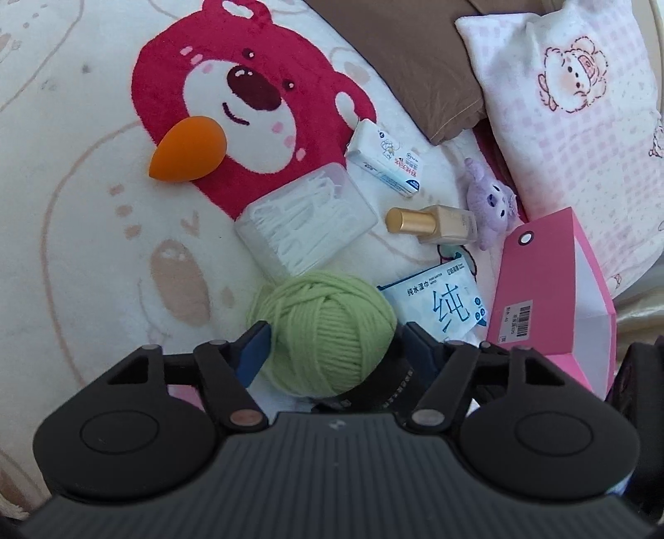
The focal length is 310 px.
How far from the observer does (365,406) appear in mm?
140

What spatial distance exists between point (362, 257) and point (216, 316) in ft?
0.414

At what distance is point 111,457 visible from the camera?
0.128ft

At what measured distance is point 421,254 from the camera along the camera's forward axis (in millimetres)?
296

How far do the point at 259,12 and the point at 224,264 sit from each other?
277mm

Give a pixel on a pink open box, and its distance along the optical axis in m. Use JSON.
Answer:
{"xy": [556, 290], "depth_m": 0.268}

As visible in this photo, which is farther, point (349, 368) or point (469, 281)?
point (469, 281)

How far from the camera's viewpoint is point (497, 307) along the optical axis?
0.332m

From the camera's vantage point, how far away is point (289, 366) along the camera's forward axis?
14.0 centimetres

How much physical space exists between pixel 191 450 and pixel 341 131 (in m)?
0.277

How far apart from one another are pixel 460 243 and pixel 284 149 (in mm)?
204

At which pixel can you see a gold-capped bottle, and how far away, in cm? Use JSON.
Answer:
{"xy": [432, 222], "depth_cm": 28.3}

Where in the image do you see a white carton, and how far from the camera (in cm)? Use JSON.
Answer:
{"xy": [386, 160], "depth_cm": 27.3}

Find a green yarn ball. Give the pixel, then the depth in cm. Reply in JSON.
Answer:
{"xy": [328, 332], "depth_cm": 13.6}

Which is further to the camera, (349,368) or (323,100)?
(323,100)

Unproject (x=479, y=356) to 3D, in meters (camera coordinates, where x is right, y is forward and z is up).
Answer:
(0.047, 0.091, -0.033)

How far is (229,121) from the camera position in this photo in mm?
211

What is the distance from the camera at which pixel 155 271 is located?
0.159m

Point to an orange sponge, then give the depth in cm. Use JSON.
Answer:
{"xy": [187, 149], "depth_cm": 16.1}

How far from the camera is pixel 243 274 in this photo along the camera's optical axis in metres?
0.192

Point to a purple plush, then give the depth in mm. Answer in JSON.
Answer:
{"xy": [490, 203], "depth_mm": 327}

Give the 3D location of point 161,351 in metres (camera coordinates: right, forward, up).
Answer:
(-0.056, 0.086, -0.031)

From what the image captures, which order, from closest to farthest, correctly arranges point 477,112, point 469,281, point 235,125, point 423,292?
point 235,125 → point 423,292 → point 469,281 → point 477,112
